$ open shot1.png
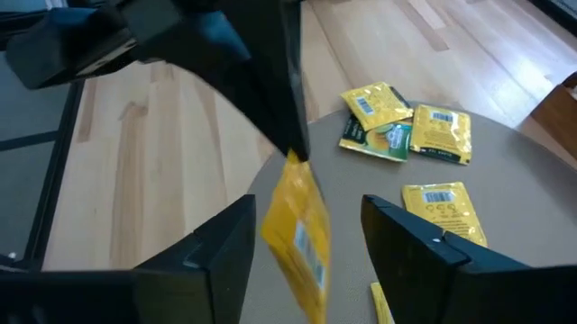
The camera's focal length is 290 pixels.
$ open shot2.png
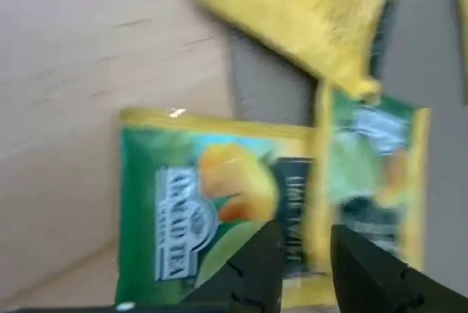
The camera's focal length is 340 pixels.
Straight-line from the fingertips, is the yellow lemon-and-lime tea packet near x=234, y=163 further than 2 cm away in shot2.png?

yes

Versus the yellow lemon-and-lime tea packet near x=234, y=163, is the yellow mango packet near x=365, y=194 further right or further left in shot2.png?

right

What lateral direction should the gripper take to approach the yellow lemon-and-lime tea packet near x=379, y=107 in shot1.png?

right

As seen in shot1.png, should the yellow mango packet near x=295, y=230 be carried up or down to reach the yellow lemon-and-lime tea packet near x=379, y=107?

up

